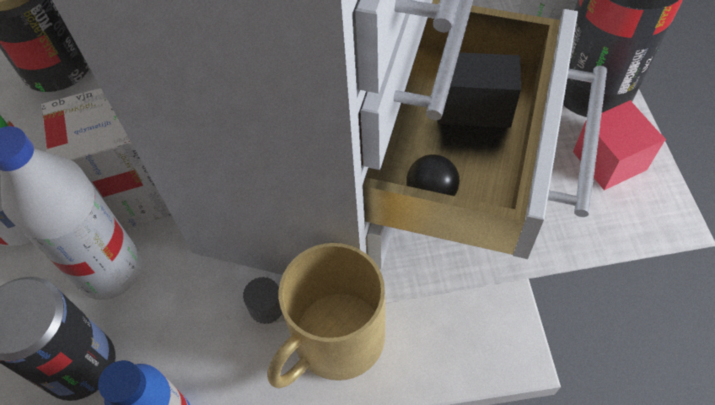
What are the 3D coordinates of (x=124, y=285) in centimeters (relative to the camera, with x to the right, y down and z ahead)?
(-21.8, 7.8, 63.4)

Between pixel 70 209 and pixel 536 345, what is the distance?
406mm

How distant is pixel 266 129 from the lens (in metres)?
0.43

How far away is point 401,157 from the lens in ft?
1.92

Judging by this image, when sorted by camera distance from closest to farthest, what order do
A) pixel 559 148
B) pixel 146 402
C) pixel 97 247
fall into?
1. pixel 146 402
2. pixel 97 247
3. pixel 559 148

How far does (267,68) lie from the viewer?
38.1 cm

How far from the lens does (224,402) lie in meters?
0.59

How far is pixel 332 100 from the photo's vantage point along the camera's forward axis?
39.0 centimetres

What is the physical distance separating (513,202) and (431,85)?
14.4 centimetres

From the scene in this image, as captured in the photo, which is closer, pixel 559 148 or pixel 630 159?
pixel 630 159

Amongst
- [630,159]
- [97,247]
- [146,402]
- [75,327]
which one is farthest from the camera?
[630,159]

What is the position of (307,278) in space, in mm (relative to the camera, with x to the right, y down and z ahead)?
(-43, 64, 574)

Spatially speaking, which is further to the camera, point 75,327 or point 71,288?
point 71,288

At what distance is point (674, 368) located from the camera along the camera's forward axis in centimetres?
133.6

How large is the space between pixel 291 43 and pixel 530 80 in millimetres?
329

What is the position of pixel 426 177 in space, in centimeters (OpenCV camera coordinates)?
(5.3, -1.9, 52.5)

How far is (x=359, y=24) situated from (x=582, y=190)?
0.25 metres

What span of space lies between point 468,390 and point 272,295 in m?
0.19

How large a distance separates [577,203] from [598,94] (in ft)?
0.35

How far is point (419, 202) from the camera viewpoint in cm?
50.7

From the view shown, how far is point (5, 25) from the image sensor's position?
67.6 cm

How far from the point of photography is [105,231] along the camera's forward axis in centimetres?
57.2
